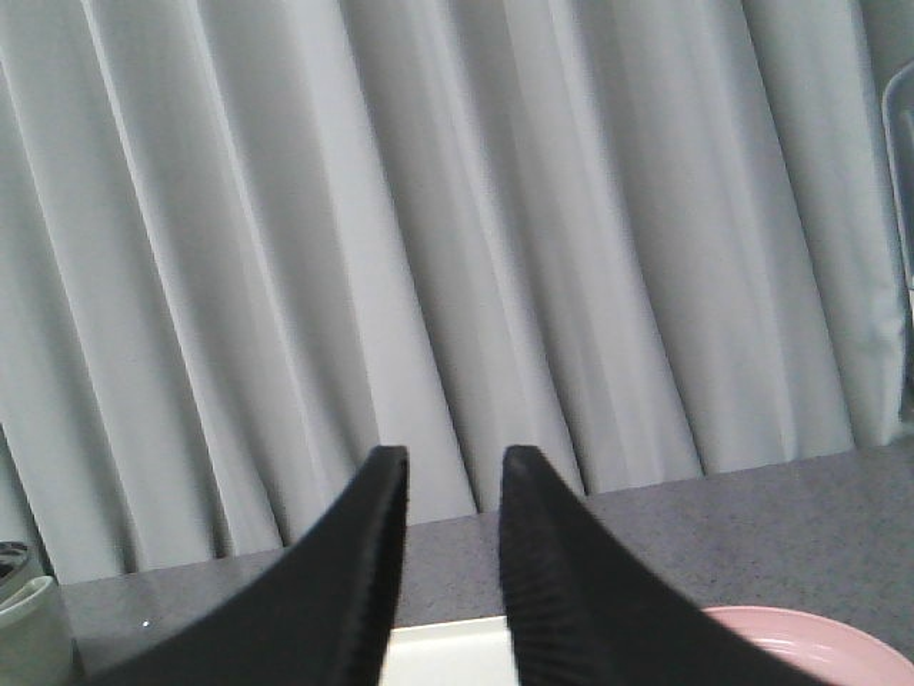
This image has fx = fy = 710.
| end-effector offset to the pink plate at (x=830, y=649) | Right by 22.2cm, down by 26.0cm, forward by 21.7cm |
